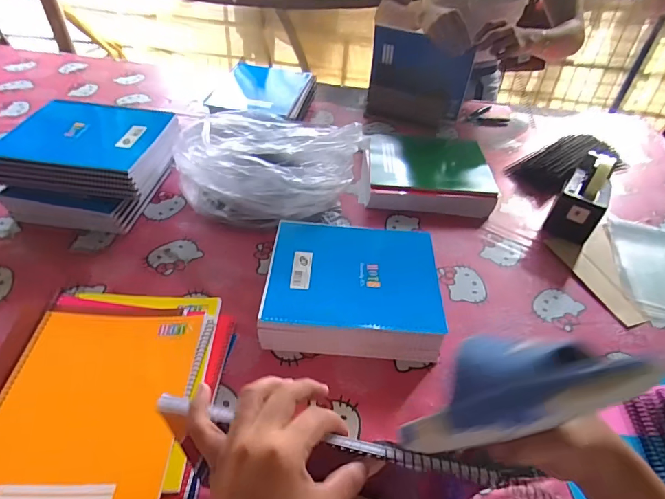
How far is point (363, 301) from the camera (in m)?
0.583
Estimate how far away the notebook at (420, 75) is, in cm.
104.9
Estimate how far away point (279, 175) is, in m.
0.707
